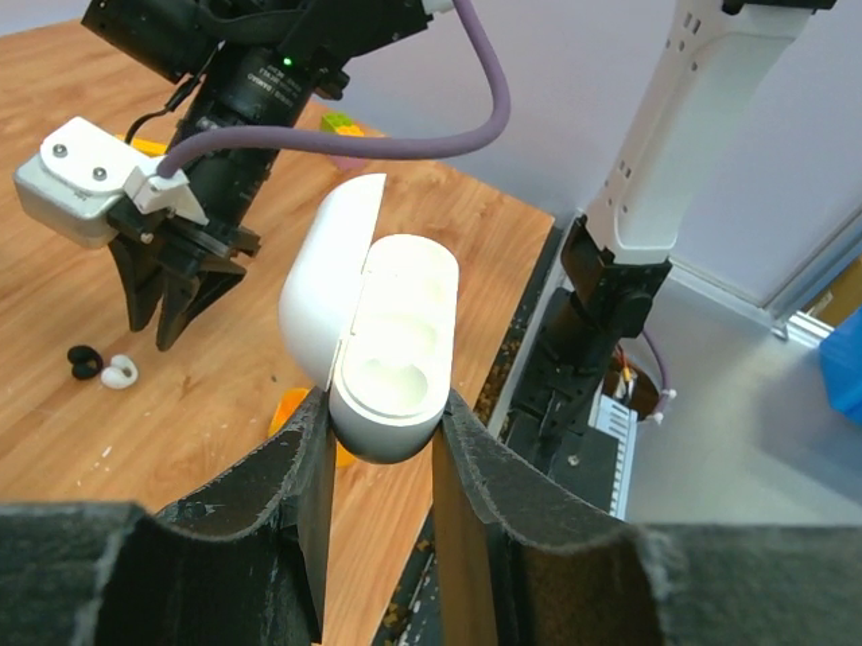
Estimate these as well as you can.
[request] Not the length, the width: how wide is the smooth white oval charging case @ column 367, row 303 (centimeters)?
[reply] Probably around 3.7 cm.
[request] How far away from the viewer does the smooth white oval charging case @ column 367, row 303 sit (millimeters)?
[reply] Roughly 118 mm.
